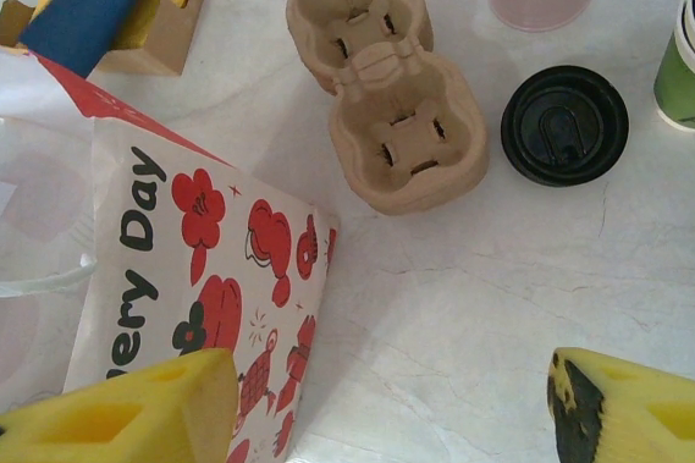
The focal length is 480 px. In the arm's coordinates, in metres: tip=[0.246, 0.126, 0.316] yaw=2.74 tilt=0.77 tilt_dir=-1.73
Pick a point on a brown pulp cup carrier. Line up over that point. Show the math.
Brown pulp cup carrier: pixel (387, 81)
Spot straight below the gripper: (476, 343)
Offset right in the image ≈ -0.050 m
Offset up in the image ≈ 0.189 m
Image right, in the arm's axes = (cos(yaw), sin(yaw)) = (cos(2.74), sin(2.74)) = (-0.920, 0.391)
Image up, in the arm's axes = (-sin(yaw), cos(yaw)) = (-0.391, -0.920)
Move = offset right · image right + offset up · image up = -0.050 · (-0.920, 0.391) + 0.189 · (-0.391, -0.920) = (-0.028, -0.193) m
Goal = tip + move = (0.246, 0.126) + (-0.028, -0.193) = (0.218, -0.067) m
Distance to move = √((-0.028)² + (-0.193)²) = 0.195 m
Already lined up (within 0.02 m)? 0.195 ≥ 0.02, so no
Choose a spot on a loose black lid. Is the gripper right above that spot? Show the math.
Loose black lid: pixel (563, 125)
Spot straight below the gripper: (476, 343)
Offset right in the image ≈ 0.079 m
Offset up in the image ≈ 0.163 m
Image right, in the arm's axes = (cos(yaw), sin(yaw)) = (cos(2.74), sin(2.74)) = (-0.920, 0.391)
Image up, in the arm's axes = (-sin(yaw), cos(yaw)) = (-0.391, -0.920)
Move = offset right · image right + offset up · image up = 0.079 · (-0.920, 0.391) + 0.163 · (-0.391, -0.920) = (-0.136, -0.119) m
Goal = tip + move = (0.246, 0.126) + (-0.136, -0.119) = (0.110, 0.007) m
Distance to move = √((-0.136)² + (-0.119)²) = 0.181 m
Lined up (within 0.02 m)? 0.181 ≥ 0.02, so no
